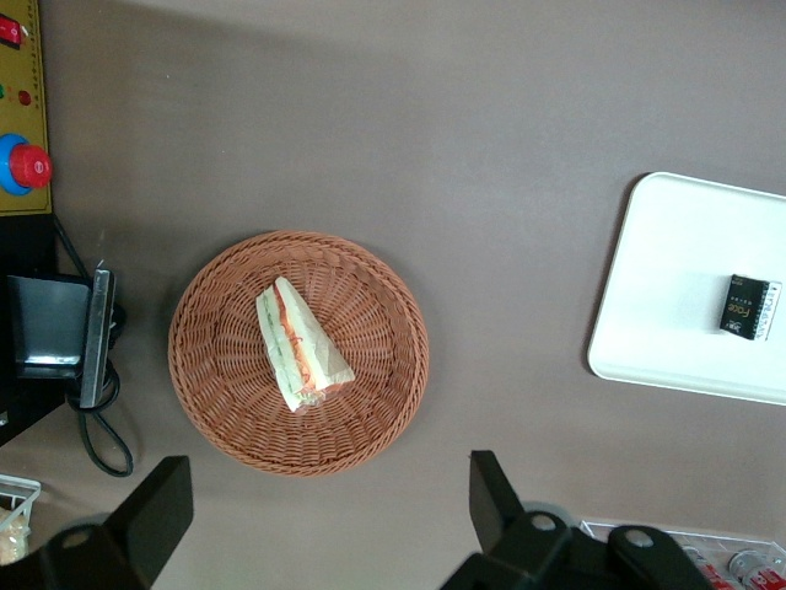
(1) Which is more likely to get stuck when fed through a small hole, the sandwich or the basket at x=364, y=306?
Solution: the basket
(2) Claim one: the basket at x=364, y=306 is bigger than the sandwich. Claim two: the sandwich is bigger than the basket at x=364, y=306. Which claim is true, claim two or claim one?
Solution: claim one
